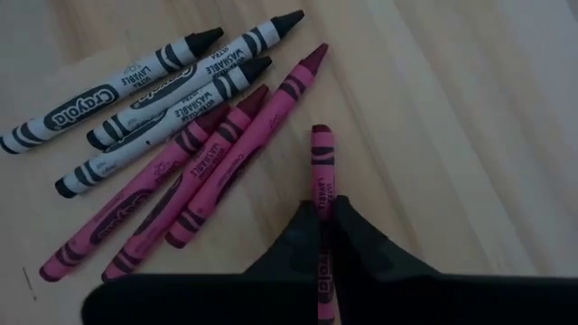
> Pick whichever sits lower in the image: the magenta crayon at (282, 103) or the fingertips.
the fingertips
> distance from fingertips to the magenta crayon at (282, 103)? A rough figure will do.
around 4 cm
